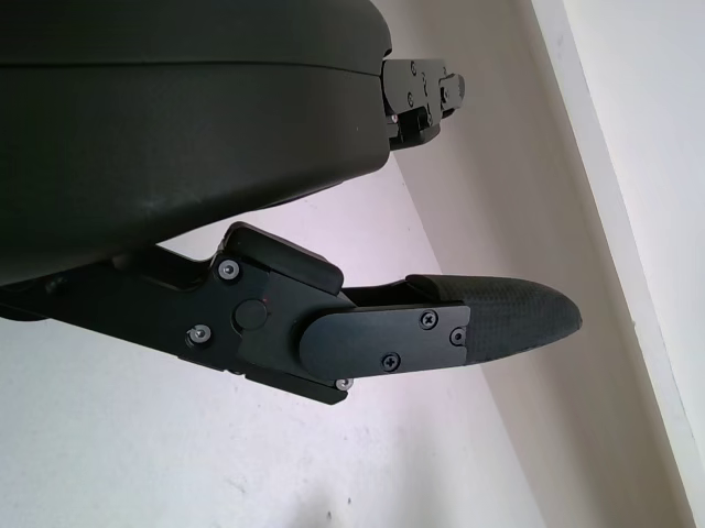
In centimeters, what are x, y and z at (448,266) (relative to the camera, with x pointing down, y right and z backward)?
(0.8, 12.5, -55.6)

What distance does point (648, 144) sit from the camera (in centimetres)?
44.3

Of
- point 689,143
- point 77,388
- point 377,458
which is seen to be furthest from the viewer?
point 689,143

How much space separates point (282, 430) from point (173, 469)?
59 mm

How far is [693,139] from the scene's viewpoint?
434 millimetres

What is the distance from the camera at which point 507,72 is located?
476mm

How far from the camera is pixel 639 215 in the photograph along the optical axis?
460mm

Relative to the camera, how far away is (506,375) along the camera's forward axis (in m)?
0.576

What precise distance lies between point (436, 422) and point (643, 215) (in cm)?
32.2

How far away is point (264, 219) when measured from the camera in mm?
242

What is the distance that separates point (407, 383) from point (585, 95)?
34.0 centimetres

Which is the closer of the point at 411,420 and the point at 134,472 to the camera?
the point at 134,472

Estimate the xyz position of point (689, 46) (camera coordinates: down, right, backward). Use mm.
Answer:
(-208, 328, -417)

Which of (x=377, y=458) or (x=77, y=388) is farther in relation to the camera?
(x=377, y=458)

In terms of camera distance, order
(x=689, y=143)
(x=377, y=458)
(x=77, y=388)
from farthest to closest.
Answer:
(x=689, y=143)
(x=377, y=458)
(x=77, y=388)

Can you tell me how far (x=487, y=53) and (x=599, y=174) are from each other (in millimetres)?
180

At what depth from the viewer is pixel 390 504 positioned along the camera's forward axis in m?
0.259

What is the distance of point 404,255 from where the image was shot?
0.432 metres

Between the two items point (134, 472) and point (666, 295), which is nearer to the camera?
point (134, 472)

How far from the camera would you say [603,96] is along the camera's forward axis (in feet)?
1.440

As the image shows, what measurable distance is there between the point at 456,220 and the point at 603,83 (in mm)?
209

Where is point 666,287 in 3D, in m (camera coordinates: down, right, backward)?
(0.031, 0.349, -0.474)

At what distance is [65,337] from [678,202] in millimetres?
543
